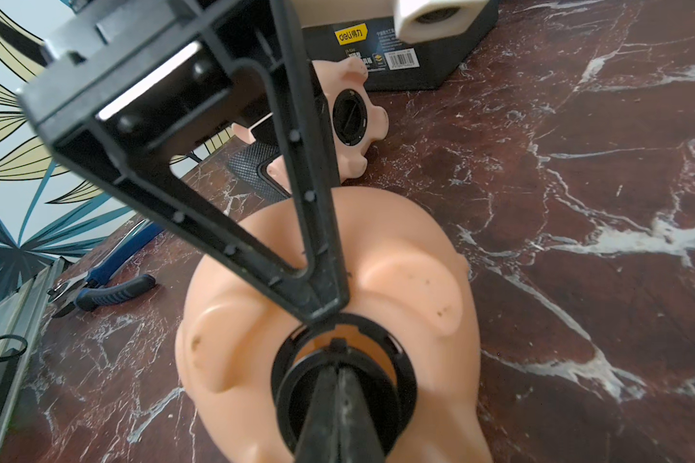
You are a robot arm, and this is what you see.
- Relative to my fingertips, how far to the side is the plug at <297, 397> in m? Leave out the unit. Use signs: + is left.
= +0.010
